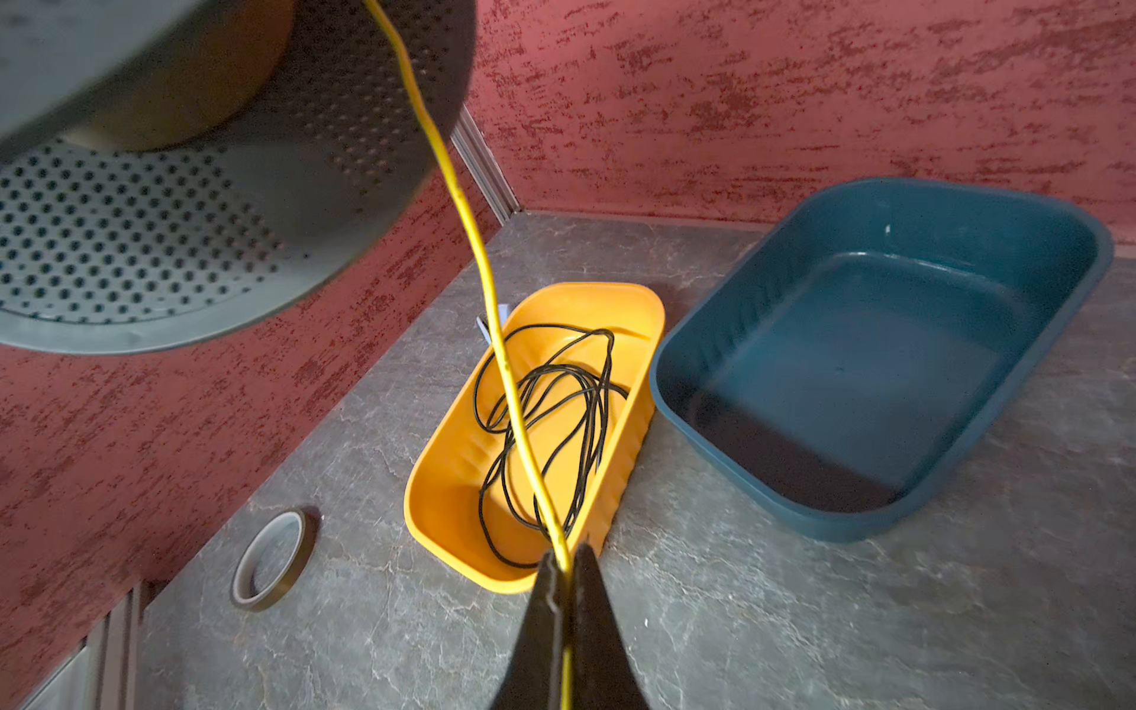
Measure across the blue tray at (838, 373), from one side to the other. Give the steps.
Physical span ≈ 17.8 cm
Edges: (771, 232), (995, 417)
Span in pixels = √((995 - 771)² + (417 - 232)²) = 291 px
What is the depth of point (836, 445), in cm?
26.3
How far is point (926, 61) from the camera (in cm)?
27.4
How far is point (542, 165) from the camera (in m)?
0.626
